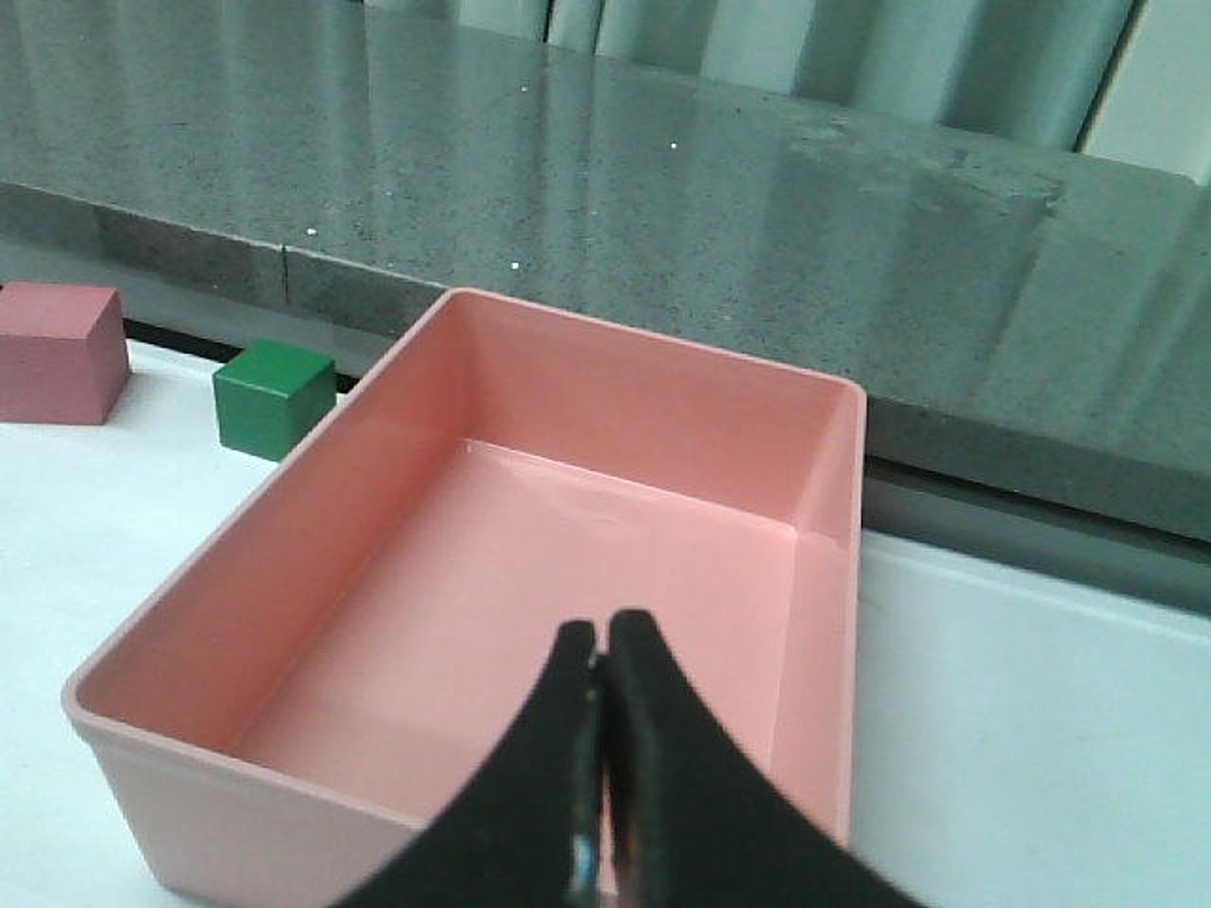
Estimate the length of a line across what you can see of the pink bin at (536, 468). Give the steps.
True size ≈ 25.9 cm
Edges: (152, 597), (854, 597)
Size in the image = 854 - 152 = 702 px
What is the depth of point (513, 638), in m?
0.450
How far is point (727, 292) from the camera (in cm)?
59.9
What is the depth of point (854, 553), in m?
0.396
